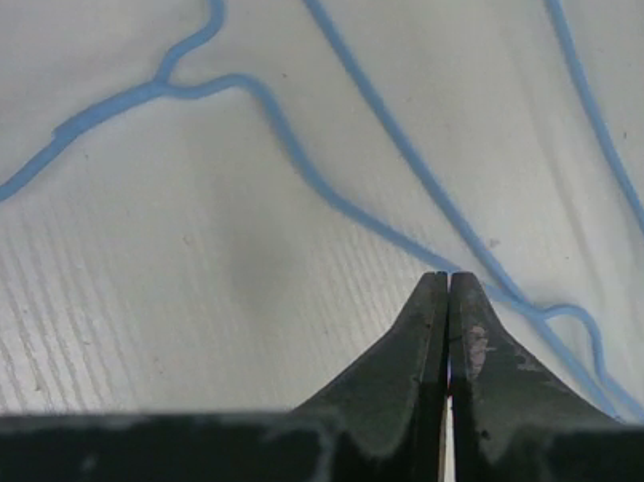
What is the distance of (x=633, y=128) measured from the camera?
25.0cm

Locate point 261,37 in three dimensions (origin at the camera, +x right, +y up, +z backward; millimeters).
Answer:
(-19, 65, -225)

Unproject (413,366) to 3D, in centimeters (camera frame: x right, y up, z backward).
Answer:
(1.2, -1.7, -9.3)

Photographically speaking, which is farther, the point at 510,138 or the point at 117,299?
the point at 510,138

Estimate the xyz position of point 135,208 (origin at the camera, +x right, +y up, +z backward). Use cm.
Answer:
(-5.4, 1.0, -22.0)

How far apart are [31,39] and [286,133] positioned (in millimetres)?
76

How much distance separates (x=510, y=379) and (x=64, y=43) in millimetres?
178

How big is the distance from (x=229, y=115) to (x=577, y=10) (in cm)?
13.5

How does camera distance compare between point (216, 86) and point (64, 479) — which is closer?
point (64, 479)

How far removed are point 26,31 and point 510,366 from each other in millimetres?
181

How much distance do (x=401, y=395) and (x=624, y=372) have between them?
0.658 feet

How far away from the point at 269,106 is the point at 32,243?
0.08 m

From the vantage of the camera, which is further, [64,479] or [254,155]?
[254,155]

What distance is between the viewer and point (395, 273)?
234 mm

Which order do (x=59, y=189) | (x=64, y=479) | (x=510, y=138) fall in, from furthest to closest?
(x=510, y=138)
(x=59, y=189)
(x=64, y=479)

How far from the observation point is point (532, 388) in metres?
0.08

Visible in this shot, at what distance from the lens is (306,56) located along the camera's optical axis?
228 millimetres

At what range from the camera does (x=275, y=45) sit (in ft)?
0.74

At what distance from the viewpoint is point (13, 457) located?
36mm

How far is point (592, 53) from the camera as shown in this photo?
0.810ft

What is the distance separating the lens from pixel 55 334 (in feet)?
0.71

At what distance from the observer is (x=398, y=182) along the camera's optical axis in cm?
23.4

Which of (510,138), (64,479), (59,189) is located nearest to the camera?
(64,479)
